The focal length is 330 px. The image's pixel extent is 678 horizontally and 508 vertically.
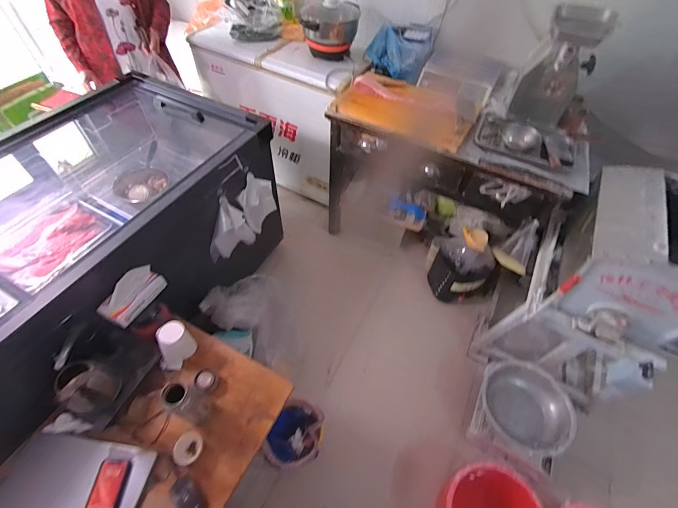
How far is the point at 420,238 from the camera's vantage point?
91.20 inches

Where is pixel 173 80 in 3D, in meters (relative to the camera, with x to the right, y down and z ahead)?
(-0.908, -0.954, 1.800)

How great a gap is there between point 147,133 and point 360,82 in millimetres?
1118

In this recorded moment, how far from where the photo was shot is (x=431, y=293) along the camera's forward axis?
1970 mm

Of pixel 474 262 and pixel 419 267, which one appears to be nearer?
pixel 474 262

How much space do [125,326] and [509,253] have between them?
161.0cm

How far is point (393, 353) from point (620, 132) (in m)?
1.611

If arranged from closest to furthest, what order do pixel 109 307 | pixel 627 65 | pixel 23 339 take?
pixel 23 339, pixel 109 307, pixel 627 65

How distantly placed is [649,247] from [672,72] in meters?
0.961

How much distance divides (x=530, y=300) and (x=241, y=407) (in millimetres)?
1179

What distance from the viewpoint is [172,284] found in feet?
4.097

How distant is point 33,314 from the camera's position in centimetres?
83.5

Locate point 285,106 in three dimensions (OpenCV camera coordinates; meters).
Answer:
(-0.394, -1.077, 2.398)

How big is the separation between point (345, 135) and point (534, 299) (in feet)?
3.648

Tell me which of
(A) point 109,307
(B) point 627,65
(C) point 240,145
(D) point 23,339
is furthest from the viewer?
(B) point 627,65

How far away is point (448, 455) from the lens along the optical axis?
146.0cm

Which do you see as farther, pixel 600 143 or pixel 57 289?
pixel 600 143

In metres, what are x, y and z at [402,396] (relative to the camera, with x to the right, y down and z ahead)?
(0.308, 0.699, 1.605)

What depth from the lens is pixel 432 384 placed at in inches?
64.69

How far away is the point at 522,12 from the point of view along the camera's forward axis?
1.542 metres

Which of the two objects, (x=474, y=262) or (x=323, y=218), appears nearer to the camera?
(x=474, y=262)

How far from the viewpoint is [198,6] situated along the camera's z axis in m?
2.249

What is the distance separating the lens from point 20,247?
1.350 m
